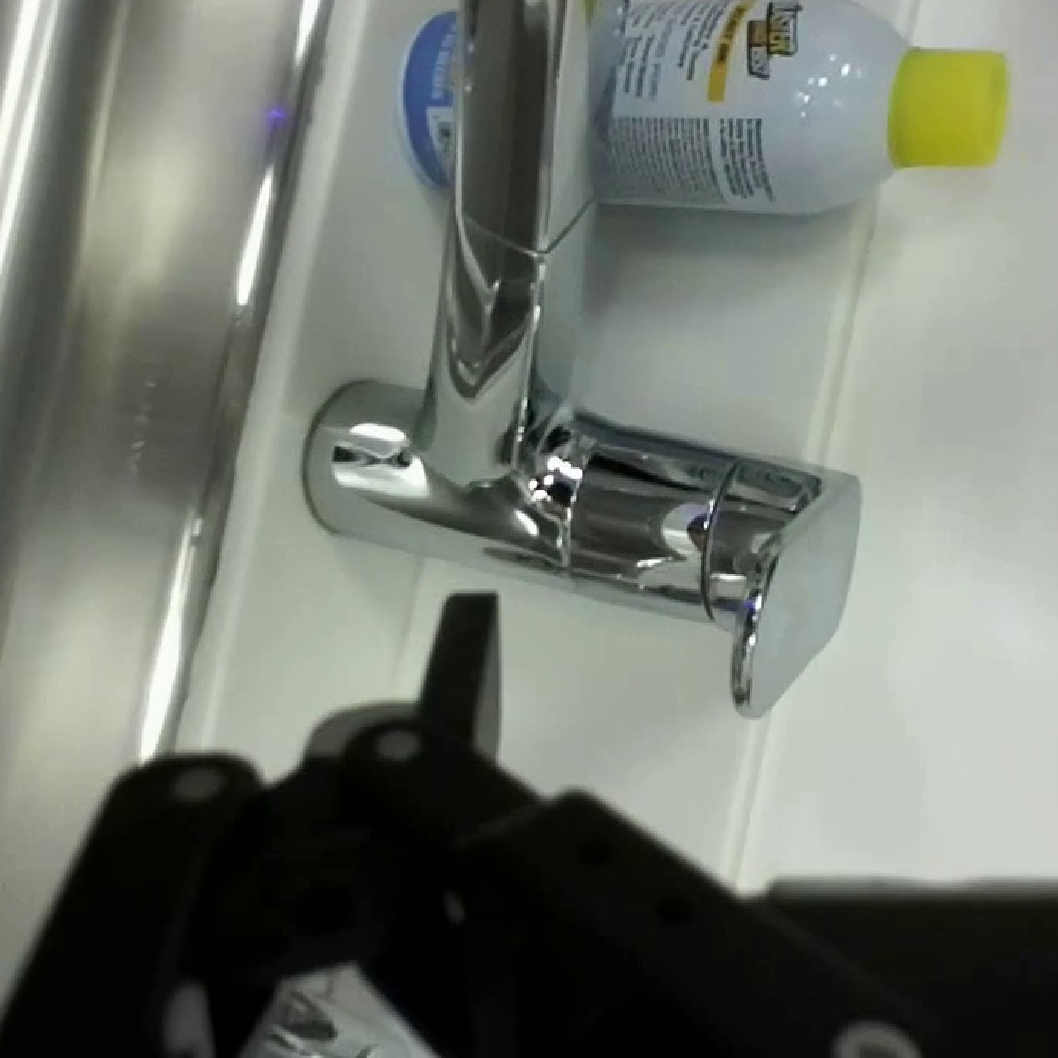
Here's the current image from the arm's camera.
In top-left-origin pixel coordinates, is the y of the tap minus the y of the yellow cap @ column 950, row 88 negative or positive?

positive

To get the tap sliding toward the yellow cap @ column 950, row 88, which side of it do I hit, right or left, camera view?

left

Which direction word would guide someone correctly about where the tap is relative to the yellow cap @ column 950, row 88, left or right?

left

